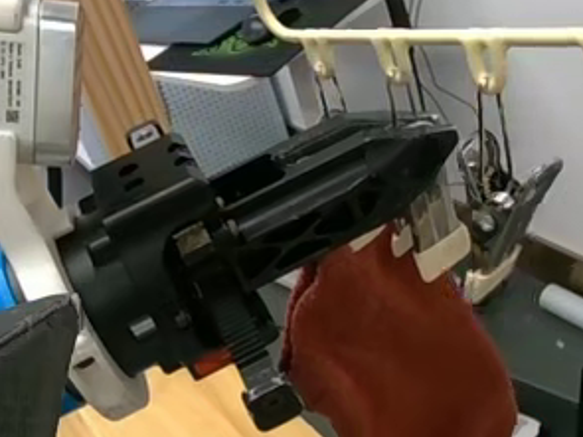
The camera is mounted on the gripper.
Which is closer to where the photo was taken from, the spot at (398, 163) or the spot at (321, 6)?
spot at (398, 163)
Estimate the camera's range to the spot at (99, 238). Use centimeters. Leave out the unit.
20.0
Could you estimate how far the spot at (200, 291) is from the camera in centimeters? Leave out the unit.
20.2
